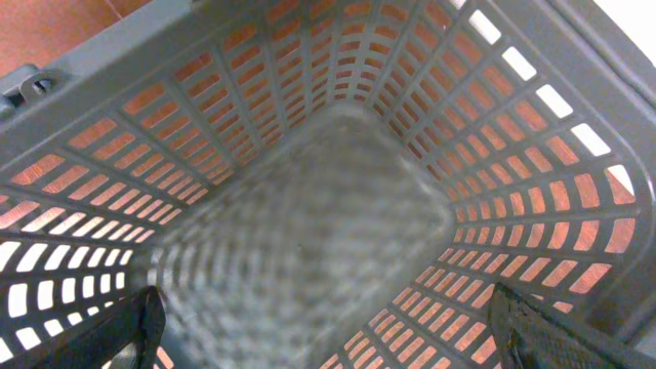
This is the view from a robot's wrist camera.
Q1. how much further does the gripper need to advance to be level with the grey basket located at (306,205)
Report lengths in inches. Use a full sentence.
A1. The approach depth from the fingertips to the grey basket located at (306,205) is about 11.3 inches.

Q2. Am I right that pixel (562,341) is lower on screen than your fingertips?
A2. Yes.

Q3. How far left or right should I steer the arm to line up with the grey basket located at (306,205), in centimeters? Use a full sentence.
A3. The lateral move that lines the hand up with the grey basket located at (306,205) is 2.7 centimeters left.

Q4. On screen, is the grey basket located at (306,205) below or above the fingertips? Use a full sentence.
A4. In the shot, the grey basket located at (306,205) is above the fingertips.

